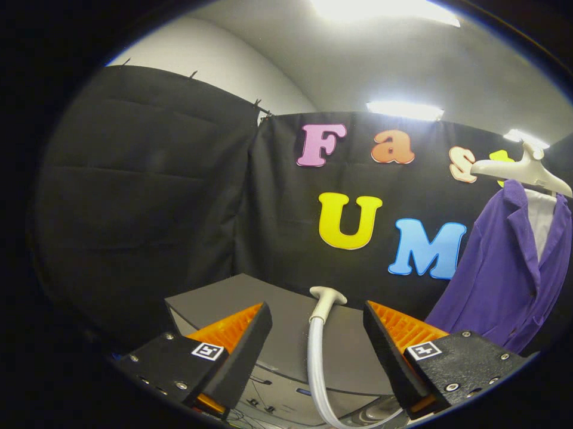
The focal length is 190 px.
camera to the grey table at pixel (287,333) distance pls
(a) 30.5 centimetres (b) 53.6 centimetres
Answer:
(a)
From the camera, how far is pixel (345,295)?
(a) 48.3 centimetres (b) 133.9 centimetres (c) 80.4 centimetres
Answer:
(c)
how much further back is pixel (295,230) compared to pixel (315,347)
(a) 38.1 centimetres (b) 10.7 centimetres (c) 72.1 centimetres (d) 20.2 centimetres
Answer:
(c)
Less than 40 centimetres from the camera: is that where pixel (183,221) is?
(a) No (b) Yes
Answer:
(a)
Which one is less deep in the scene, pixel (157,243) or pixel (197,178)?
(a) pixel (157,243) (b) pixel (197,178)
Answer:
(a)
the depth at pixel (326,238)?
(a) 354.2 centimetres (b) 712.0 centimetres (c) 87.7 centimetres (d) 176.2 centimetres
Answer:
(c)
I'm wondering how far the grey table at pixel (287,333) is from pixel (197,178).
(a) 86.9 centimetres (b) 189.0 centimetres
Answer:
(a)
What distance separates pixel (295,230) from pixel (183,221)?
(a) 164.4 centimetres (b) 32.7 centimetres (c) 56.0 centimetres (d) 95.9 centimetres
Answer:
(c)
